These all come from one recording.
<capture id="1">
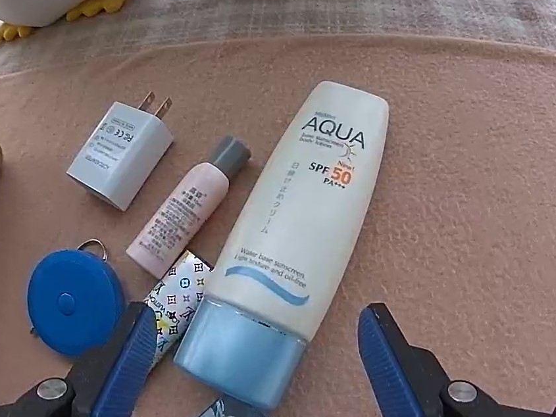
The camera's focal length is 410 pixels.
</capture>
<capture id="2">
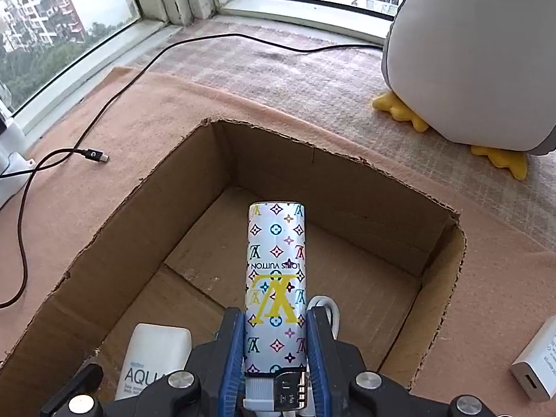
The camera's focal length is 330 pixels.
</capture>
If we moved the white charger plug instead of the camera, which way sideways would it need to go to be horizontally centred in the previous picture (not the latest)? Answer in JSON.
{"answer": "right"}
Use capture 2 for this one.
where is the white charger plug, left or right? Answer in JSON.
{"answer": "right"}
